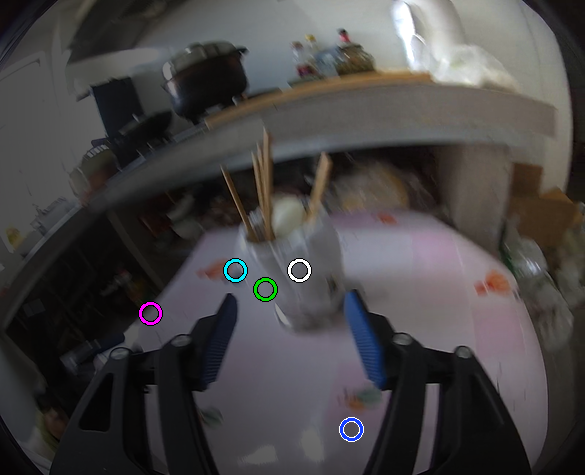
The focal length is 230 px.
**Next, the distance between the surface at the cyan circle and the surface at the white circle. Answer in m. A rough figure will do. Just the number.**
0.30

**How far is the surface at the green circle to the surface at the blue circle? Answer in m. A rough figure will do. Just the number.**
0.21

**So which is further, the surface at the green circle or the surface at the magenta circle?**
surface at the magenta circle

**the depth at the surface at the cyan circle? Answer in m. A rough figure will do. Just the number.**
0.50

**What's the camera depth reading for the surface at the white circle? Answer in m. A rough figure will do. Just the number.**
0.24

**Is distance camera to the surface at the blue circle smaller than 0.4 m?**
yes

